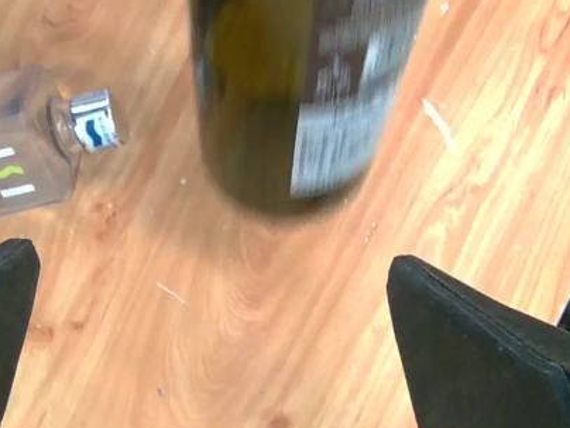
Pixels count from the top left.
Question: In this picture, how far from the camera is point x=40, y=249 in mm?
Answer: 389

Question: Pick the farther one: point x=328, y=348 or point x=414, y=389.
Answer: point x=328, y=348

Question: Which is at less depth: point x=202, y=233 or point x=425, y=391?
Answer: point x=425, y=391

